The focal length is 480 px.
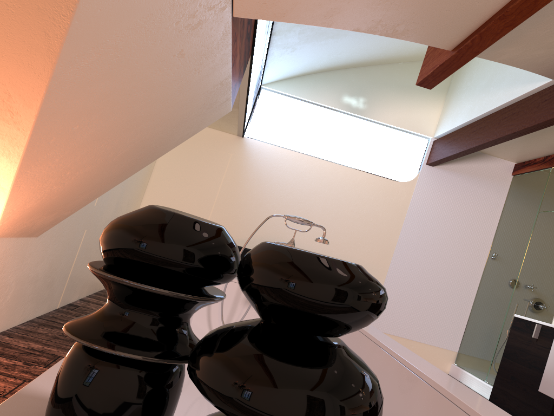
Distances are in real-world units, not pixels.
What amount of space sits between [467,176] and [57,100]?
497 centimetres

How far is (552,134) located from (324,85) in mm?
2343

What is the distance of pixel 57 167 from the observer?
6.17 ft

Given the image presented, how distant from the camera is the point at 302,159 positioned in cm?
531

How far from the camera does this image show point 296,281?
0.33m

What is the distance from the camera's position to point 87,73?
1359 mm

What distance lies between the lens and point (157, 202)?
16.9 ft

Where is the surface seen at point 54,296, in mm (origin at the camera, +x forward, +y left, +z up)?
(3350, 1556, -484)

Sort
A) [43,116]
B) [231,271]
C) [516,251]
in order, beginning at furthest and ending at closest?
[516,251], [43,116], [231,271]

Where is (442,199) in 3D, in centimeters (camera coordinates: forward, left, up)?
(544, -188, 31)

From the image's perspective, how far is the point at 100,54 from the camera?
51.8 inches

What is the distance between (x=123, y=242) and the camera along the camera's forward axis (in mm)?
375

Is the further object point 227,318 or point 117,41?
point 227,318

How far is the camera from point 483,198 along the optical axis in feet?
18.0

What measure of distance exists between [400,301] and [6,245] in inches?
163

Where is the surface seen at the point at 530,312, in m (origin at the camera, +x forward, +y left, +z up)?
(4.45, -2.35, -0.79)

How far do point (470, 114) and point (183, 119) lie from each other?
3335 mm

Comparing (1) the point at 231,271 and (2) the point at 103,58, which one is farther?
(2) the point at 103,58

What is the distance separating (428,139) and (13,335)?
456cm

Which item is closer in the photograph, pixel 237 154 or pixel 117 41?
pixel 117 41

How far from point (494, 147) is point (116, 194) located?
13.0 ft

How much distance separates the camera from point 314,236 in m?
5.29

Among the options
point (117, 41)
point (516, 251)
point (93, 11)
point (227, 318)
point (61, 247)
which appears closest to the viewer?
point (93, 11)
